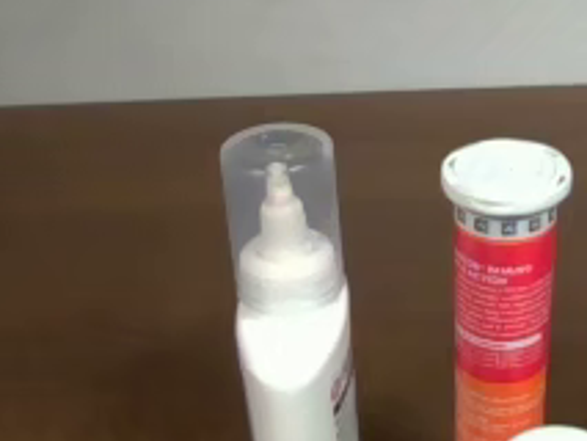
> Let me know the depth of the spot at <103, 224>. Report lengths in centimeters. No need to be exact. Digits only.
51
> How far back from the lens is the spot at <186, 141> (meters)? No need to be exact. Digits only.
0.59
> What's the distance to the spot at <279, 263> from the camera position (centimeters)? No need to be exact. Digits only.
24
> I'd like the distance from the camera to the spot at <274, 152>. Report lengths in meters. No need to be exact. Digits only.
0.24
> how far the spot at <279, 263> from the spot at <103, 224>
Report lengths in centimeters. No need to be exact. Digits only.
28
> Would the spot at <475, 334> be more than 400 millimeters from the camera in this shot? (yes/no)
No.
